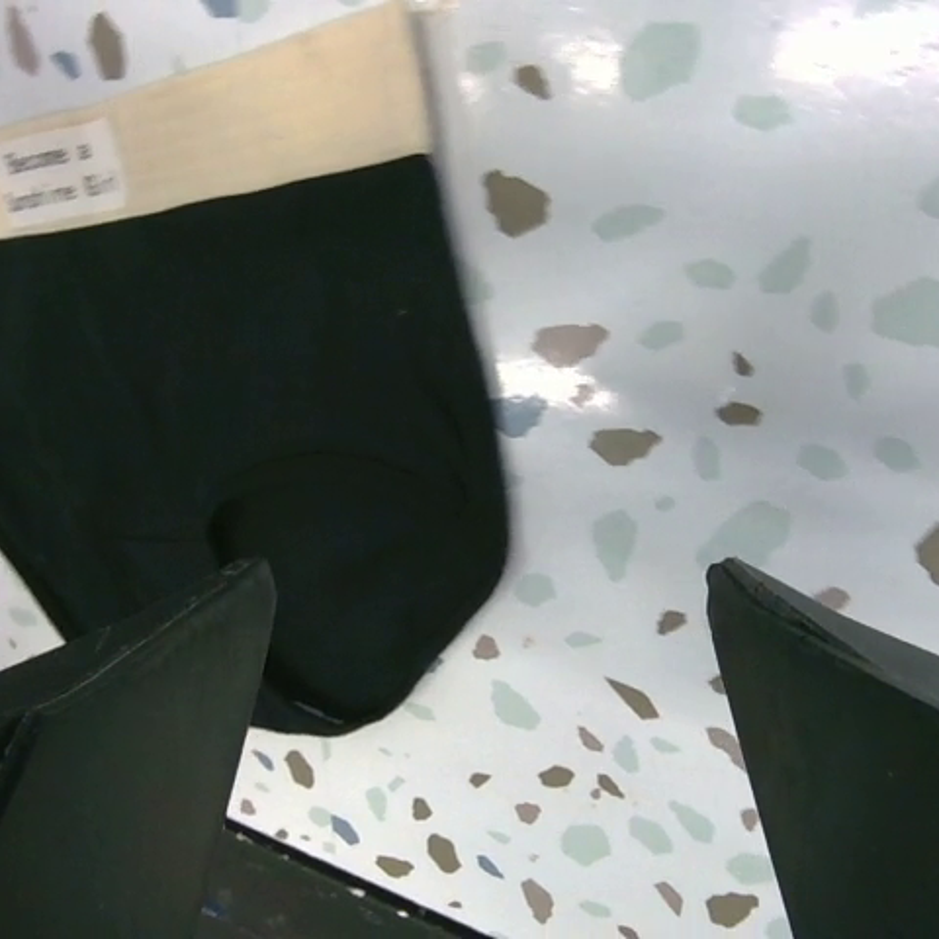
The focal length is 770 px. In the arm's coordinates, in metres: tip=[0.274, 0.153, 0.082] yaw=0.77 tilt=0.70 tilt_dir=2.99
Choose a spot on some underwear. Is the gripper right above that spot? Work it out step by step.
Underwear: at (178, 304)
Going straight down, the gripper lands at: (611, 465)
Error right in the picture ≈ -0.152 m
Error up in the picture ≈ 0.037 m
Picture right, in the arm's axes = (cos(yaw), sin(yaw)) = (cos(0.77), sin(0.77)) = (0.718, 0.696)
Picture up, in the arm's axes = (-sin(yaw), cos(yaw)) = (-0.696, 0.718)
Move = error right × picture right + error up × picture up = -0.152 × (0.718, 0.696) + 0.037 × (-0.696, 0.718) = (-0.135, -0.079) m
New position = tip + move = (0.274, 0.153) + (-0.135, -0.079) = (0.139, 0.074) m
Distance to move = √((-0.135)² + (-0.079)²) = 0.156 m
Lined up (within 0.02 m)? 0.156 ≥ 0.02, so no
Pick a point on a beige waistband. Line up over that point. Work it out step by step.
Beige waistband: at (327, 98)
Going straight down, the gripper lands at: (611, 465)
Error right in the picture ≈ -0.085 m
Error up in the picture ≈ 0.096 m
Picture right, in the arm's axes = (cos(yaw), sin(yaw)) = (cos(0.77), sin(0.77)) = (0.718, 0.696)
Picture up, in the arm's axes = (-sin(yaw), cos(yaw)) = (-0.696, 0.718)
Move = error right × picture right + error up × picture up = -0.085 × (0.718, 0.696) + 0.096 × (-0.696, 0.718) = (-0.128, 0.010) m
New position = tip + move = (0.274, 0.153) + (-0.128, 0.010) = (0.146, 0.163) m
Distance to move = √((-0.128)² + 0.010²) = 0.128 m
Lined up to begin with (within 0.02 m)? 0.128 ≥ 0.02, so no
